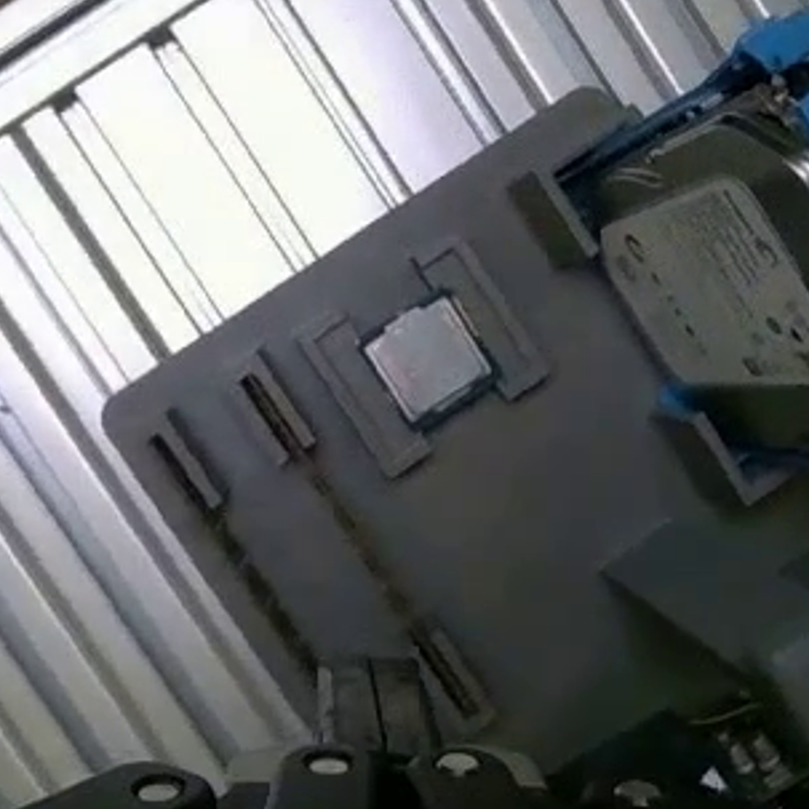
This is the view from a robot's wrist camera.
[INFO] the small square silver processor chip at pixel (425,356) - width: 3.3 cm
